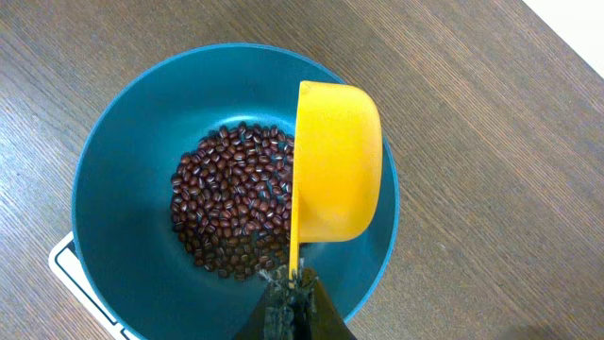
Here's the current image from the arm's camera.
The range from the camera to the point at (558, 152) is 29.5 centimeters.
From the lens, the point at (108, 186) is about 17.1 centimeters away.
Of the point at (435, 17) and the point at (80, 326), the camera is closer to the point at (80, 326).
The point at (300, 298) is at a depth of 7.3 centimeters.
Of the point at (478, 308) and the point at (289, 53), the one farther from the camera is the point at (478, 308).
